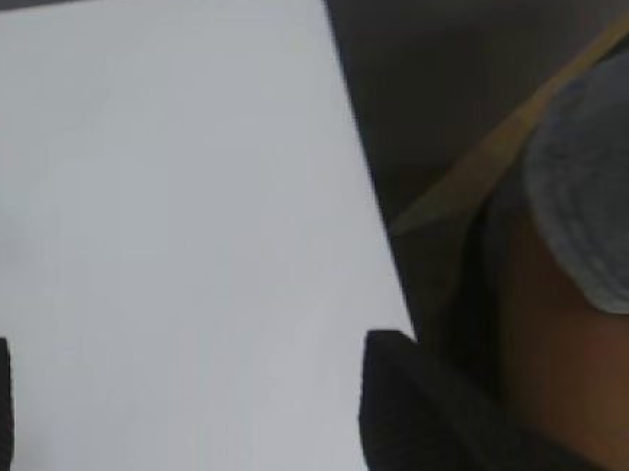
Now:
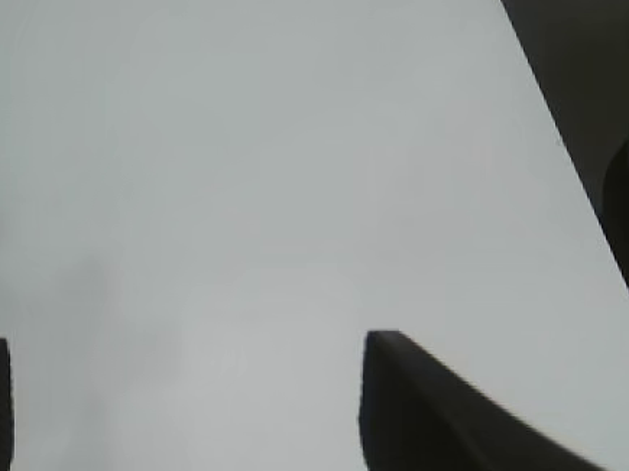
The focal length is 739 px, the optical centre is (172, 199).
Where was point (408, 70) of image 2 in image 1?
[321, 367]
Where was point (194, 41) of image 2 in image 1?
[125, 351]
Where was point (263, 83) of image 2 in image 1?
[194, 397]
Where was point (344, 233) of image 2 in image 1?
out of view
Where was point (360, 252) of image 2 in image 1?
out of view
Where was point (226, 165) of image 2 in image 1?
out of view
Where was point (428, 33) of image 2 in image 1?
[335, 321]
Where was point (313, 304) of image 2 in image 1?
out of view
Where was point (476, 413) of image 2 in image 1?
on the gripper
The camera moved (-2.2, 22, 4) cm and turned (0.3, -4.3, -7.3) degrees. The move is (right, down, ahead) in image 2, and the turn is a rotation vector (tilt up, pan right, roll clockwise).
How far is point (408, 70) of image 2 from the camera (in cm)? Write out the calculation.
In image 1: (321, 367)
Lens distortion: small
With the camera's turn undone = (321, 367) rotated by (-0.3, 4.3, 7.3) degrees = (356, 395)
Disparity in y = 395 - 70 = 325 px
Pixels from centre = 395 - 199 = 196 px
Depth = (focal length * move down - pixels from centre * move ahead) / disparity = (739 * 22 - 196 * 4) / 325 = (16258 - 784) / 325 = 15474 / 325 = 47.6 cm
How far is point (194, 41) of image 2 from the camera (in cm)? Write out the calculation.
In image 1: (125, 351)
Lens distortion: small
With the camera's turn undone = (125, 351) rotated by (-0.3, 4.3, 7.3) degrees = (161, 351)
Disparity in y = 351 - 41 = 310 px
Pixels from centre = 351 - 199 = 152 px
Depth = (focal length * move down - pixels from centre * move ahead) / disparity = (739 * 22 - 152 * 4) / 310 = (16258 - 608) / 310 = 15650 / 310 = 50.5 cm
